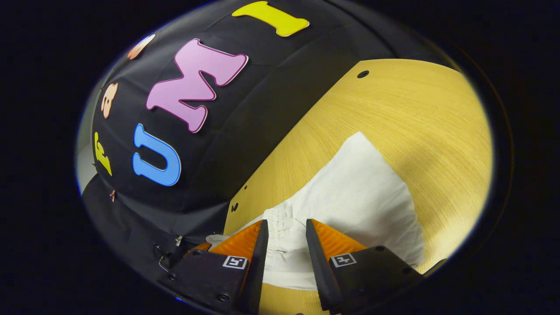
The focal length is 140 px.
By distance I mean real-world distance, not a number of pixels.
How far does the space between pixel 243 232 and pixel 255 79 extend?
1.653ft

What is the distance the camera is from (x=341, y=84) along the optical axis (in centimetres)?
45.4

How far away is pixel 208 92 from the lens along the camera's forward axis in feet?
1.261

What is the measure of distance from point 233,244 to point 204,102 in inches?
19.50

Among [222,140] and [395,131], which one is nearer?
[395,131]

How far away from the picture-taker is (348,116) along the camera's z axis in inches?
13.17

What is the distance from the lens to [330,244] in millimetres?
89

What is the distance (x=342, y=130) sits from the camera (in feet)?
1.103

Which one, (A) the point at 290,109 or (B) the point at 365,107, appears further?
(A) the point at 290,109

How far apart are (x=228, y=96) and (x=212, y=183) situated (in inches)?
17.99

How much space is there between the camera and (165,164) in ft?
1.566

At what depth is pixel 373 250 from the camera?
0.061 m

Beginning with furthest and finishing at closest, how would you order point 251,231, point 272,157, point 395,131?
1. point 272,157
2. point 395,131
3. point 251,231

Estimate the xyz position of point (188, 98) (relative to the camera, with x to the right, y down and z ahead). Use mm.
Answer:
(-324, -251, 369)

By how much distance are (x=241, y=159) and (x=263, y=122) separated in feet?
0.679

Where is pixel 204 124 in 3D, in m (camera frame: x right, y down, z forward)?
(-0.280, -0.155, 0.449)

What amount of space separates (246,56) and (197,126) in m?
0.337

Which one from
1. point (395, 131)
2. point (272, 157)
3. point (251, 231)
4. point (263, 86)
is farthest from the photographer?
point (272, 157)

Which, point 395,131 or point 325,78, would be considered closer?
point 395,131

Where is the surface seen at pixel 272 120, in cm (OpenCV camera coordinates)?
(-3.4, -18.3, 53.9)

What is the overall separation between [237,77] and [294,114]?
0.285 m

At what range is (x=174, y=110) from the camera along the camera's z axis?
37.1cm

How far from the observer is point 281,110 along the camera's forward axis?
0.522 m
